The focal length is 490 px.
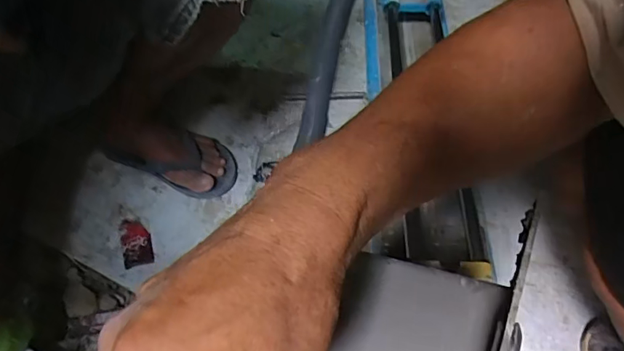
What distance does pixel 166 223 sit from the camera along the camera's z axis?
2.517 ft

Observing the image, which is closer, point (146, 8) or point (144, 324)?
point (144, 324)

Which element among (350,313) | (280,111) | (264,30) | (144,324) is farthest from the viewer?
(264,30)

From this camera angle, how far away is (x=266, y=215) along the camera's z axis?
0.205 meters

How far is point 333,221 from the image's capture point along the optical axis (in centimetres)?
20.1

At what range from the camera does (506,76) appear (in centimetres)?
26.3

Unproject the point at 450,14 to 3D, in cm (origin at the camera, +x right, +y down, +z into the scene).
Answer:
(30.0, -34.8, 105.7)

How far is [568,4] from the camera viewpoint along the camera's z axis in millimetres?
271

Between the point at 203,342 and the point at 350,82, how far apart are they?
797mm

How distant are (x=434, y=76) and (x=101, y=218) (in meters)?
0.655

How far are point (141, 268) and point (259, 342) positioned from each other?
0.589 meters

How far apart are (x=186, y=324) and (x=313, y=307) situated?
0.159 feet

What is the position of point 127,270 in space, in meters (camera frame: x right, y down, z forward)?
(-0.269, 0.137, 0.710)

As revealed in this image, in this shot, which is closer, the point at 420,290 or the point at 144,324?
the point at 144,324

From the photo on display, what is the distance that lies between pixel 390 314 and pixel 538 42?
0.577 feet

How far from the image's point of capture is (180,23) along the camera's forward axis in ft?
1.651

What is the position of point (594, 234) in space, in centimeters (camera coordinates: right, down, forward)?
(23.7, 4.9, 40.9)

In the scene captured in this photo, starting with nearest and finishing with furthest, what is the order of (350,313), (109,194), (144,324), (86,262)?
(144,324) < (350,313) < (86,262) < (109,194)

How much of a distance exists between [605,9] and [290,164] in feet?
0.617

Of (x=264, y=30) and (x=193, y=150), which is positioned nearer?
(x=193, y=150)

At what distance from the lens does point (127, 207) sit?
0.772 m

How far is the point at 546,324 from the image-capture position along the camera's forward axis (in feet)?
2.165

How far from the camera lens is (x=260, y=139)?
84.0 cm
